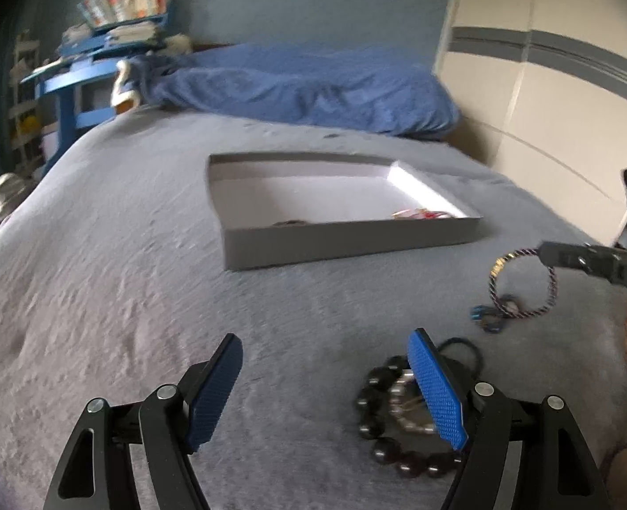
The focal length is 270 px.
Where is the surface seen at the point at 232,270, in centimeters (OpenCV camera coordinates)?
(-6.1, 1.2, 19.7)

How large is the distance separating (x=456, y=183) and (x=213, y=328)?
0.58m

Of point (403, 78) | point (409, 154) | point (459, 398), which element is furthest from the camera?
point (403, 78)

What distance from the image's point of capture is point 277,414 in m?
0.12

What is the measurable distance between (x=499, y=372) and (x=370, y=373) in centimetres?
10.2

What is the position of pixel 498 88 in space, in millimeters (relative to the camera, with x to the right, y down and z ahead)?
(1126, -1055, 1159)

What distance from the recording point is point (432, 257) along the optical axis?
257 millimetres

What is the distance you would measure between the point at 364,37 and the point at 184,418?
208.5cm

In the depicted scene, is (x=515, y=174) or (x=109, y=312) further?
(x=515, y=174)

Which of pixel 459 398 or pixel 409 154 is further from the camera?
pixel 409 154

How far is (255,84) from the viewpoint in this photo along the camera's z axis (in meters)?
0.85

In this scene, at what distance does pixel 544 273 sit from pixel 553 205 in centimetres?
113.9

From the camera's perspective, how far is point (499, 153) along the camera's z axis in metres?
1.27

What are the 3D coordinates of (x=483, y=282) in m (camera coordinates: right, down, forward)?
(0.172, 0.027, 0.236)

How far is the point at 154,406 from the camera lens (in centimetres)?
6.0

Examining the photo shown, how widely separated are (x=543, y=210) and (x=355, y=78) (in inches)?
34.51

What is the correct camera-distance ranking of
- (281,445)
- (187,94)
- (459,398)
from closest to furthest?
(459,398)
(281,445)
(187,94)

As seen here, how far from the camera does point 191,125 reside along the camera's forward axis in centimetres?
62.2

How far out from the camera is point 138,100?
2.281 feet

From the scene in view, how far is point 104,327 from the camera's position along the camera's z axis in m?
0.13

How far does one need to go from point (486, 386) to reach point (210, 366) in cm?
9.2

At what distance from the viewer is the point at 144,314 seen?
150 millimetres

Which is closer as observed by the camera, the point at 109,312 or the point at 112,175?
the point at 109,312
